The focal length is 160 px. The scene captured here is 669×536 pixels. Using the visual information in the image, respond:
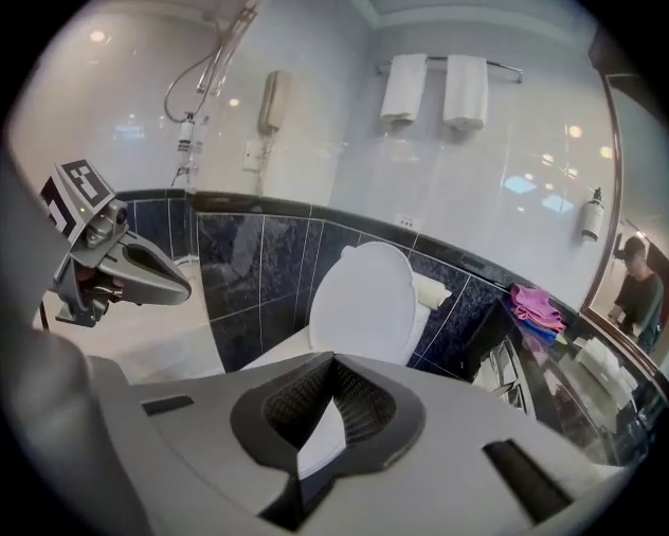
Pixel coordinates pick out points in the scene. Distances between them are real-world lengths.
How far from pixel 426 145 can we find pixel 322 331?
79.4 centimetres

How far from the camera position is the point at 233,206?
457mm

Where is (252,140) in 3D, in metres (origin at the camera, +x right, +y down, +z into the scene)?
(-0.260, -0.407, 0.401)

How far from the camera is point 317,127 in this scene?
21.33 inches

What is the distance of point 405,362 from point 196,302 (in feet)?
3.143

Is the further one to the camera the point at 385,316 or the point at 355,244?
the point at 355,244

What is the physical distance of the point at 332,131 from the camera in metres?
0.606

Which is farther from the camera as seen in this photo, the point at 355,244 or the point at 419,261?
the point at 355,244

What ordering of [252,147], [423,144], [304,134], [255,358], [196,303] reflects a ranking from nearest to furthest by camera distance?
[252,147]
[423,144]
[304,134]
[196,303]
[255,358]

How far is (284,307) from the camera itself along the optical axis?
845mm

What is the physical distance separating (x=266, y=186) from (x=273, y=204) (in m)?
0.074

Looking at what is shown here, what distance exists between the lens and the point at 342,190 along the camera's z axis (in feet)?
2.376

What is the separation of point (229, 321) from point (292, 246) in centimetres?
44.1

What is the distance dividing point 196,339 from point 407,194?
3.400 ft

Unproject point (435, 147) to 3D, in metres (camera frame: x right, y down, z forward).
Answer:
(0.364, -0.439, 0.447)

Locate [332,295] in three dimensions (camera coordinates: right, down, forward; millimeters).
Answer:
(-6, 94, 551)

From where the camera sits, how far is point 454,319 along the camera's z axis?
1.651 ft

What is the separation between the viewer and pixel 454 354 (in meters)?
0.506

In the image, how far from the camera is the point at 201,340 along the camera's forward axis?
1.755 feet

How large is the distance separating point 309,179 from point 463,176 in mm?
591

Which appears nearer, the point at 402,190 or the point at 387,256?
the point at 387,256

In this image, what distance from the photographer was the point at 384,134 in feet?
1.790

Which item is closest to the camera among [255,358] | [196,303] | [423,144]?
[423,144]
